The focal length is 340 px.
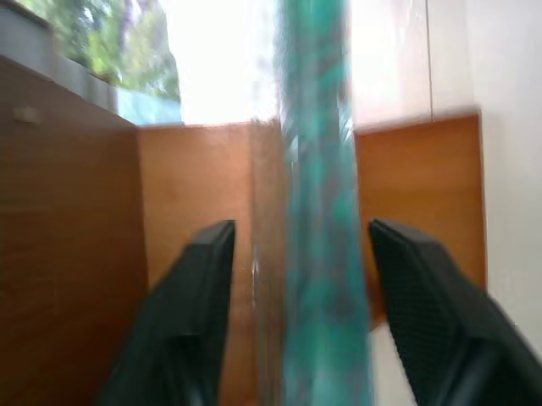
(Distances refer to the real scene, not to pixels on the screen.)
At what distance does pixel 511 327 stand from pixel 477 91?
0.24 m

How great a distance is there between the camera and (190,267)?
0.07 m

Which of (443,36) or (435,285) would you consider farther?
(443,36)

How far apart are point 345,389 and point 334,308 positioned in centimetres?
2.1

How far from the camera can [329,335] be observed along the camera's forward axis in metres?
0.09

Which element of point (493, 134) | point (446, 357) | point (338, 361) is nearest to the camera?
point (446, 357)

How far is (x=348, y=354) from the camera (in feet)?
0.28

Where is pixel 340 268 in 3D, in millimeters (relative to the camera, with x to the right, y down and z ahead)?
(18, 17, 89)

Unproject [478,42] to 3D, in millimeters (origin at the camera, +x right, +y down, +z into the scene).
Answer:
(155, -122, 248)

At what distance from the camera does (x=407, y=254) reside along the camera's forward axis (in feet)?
0.25

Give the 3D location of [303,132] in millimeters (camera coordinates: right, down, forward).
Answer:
(10, -22, 100)

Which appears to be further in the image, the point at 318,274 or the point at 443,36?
the point at 443,36

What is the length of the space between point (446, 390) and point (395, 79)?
0.916 feet

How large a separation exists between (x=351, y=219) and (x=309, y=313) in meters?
0.03

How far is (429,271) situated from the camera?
0.07m

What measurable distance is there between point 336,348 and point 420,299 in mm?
28

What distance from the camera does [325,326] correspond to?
8.7 centimetres

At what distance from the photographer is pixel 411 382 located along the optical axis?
3.01 inches

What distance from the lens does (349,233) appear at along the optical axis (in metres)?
0.09

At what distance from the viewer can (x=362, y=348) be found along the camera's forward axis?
0.288 feet

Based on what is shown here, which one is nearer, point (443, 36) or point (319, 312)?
point (319, 312)

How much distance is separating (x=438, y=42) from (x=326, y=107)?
228mm

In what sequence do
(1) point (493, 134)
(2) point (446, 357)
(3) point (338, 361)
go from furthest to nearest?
(1) point (493, 134) → (3) point (338, 361) → (2) point (446, 357)
